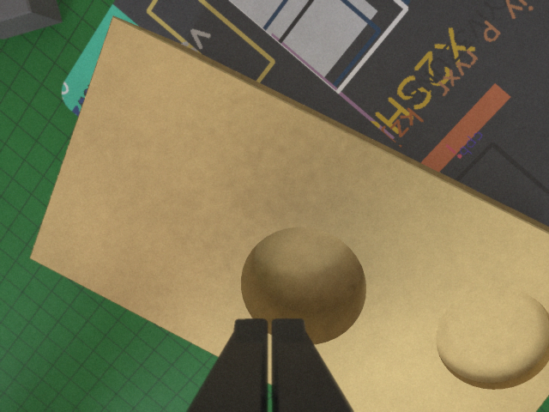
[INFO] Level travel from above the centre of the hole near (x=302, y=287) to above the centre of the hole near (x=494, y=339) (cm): 6.9 cm
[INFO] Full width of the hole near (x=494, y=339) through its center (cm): 3.9 cm
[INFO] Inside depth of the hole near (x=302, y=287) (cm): 2.6 cm
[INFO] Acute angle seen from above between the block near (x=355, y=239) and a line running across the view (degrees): 26°
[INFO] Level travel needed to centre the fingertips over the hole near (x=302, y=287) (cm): 0.5 cm
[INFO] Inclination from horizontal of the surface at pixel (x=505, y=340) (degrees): 0°
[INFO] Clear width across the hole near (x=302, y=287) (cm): 4.6 cm
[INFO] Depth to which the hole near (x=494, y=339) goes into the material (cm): 0.4 cm
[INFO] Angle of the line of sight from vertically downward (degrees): 15°
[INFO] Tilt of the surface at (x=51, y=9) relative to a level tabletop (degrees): 90°
